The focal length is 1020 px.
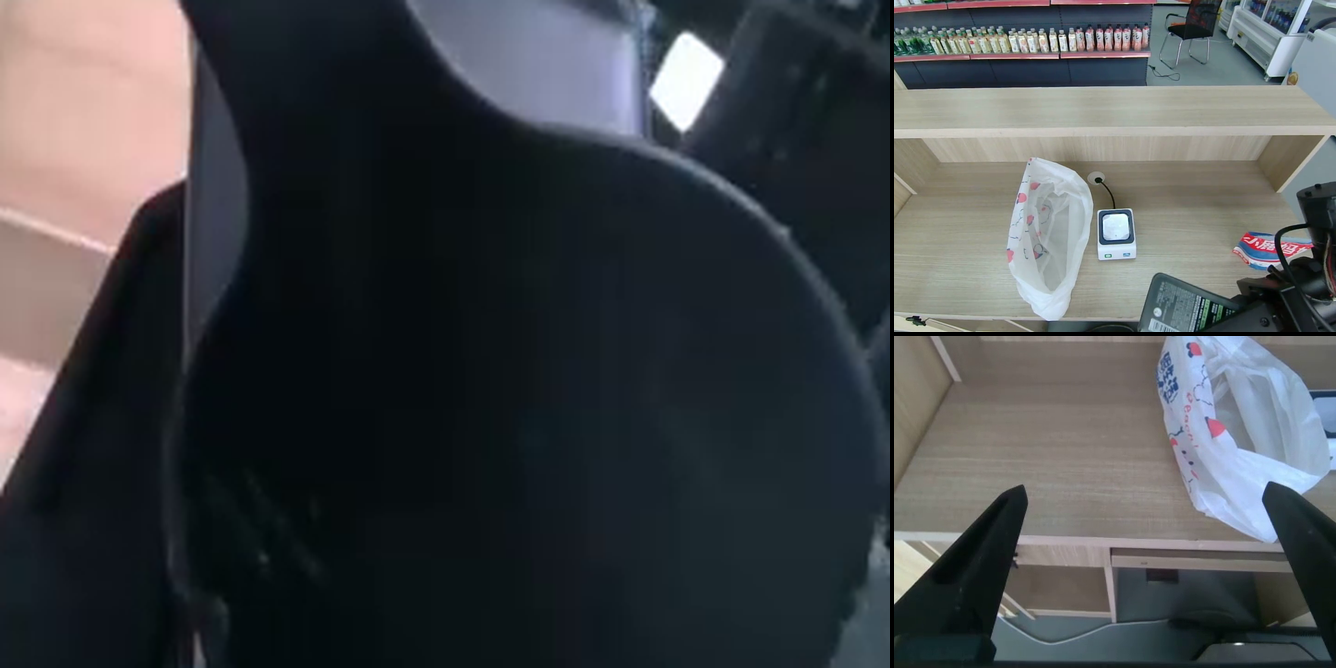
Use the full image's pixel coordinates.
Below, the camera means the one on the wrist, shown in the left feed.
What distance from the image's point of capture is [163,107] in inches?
32.91

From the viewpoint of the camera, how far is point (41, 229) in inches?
33.31

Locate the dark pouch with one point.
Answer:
(535, 429)

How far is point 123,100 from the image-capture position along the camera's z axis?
83.0 cm

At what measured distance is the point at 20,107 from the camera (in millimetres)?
823

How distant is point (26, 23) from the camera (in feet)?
2.609

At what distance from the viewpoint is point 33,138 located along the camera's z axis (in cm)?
83.4

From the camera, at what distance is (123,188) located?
85.9 centimetres

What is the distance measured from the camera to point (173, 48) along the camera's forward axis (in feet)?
2.681
